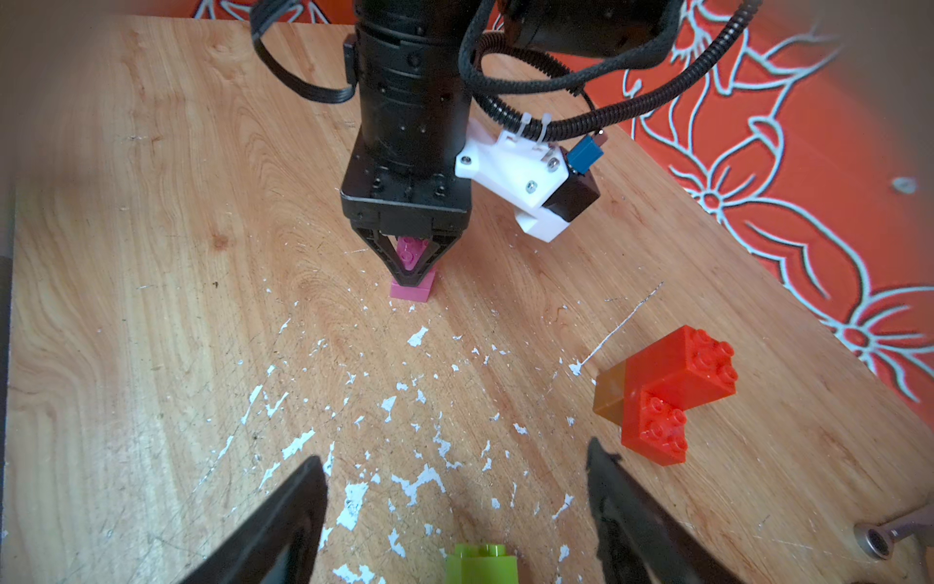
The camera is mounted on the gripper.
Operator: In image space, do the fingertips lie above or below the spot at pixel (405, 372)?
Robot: below
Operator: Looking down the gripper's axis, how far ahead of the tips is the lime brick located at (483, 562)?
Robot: about 33 millimetres
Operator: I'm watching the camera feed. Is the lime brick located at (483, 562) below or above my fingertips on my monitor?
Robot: below
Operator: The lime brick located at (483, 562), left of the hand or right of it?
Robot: right
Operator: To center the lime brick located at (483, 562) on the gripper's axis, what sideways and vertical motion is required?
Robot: right: 13 millimetres, then down: 115 millimetres
